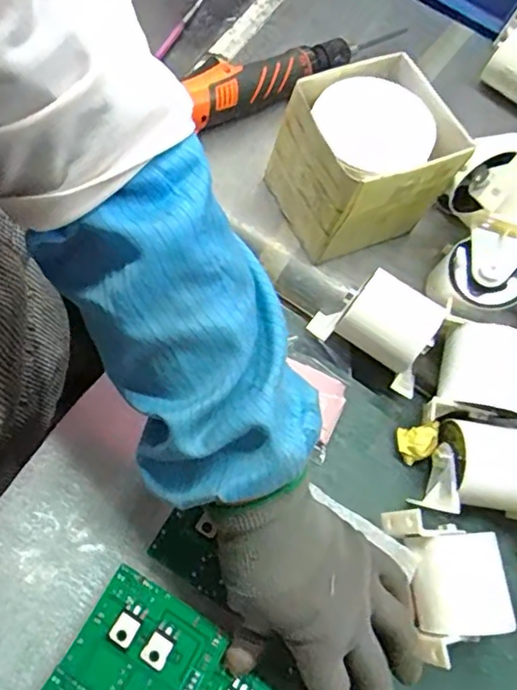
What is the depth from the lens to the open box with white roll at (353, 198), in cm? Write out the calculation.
Edge pixels: (275, 202), (445, 103)
Actual size parallel to the image plane ≈ 16.0 cm
Apparent size = √((445 − 275)² + (202 − 103)²) = 197 px
Focal length ≈ 590 px
Distance from the camera = focal length × actual size ÷ apparent size = 590 × 16.0 ÷ 197 = 47.9 cm
